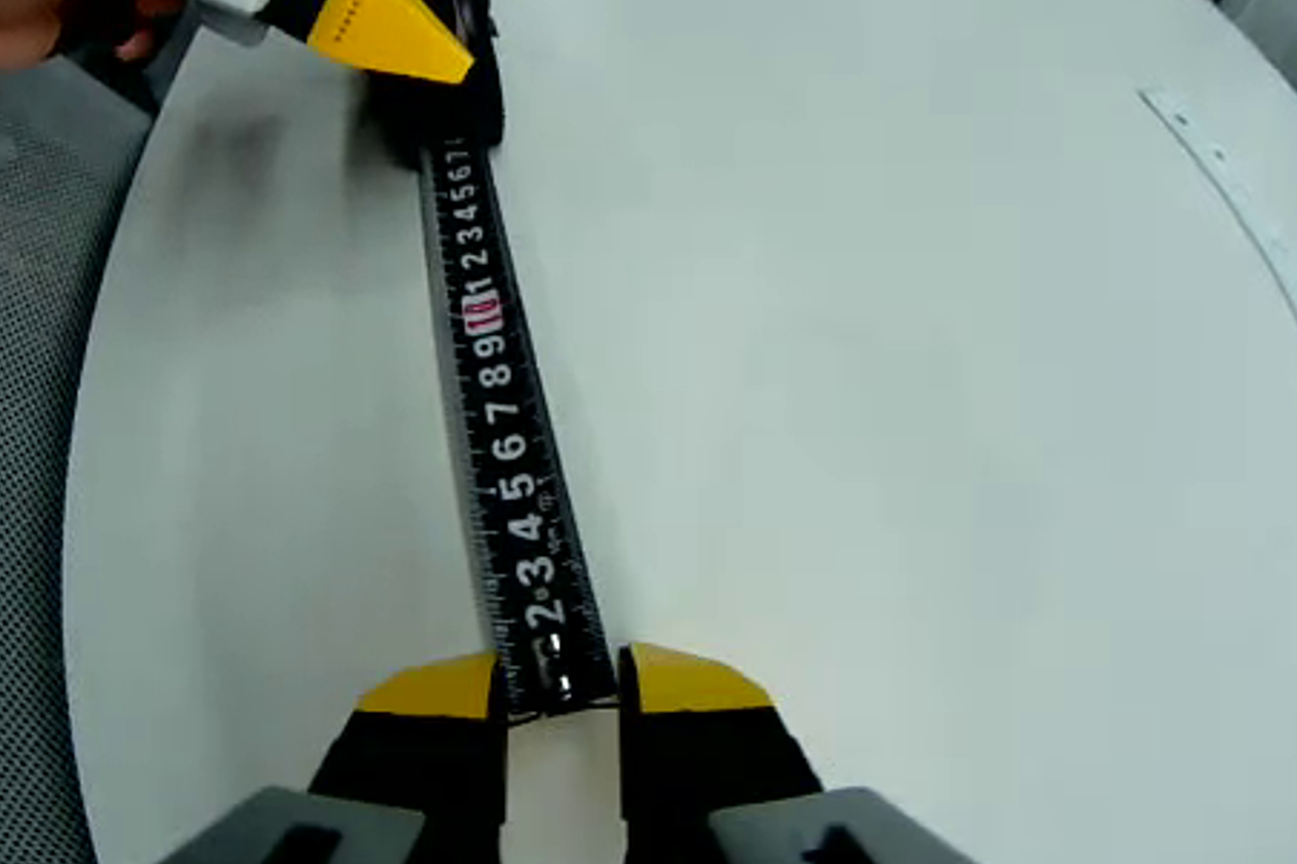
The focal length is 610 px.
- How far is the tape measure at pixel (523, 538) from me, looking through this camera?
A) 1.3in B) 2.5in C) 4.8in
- C
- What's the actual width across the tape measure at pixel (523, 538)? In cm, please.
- 2.2cm
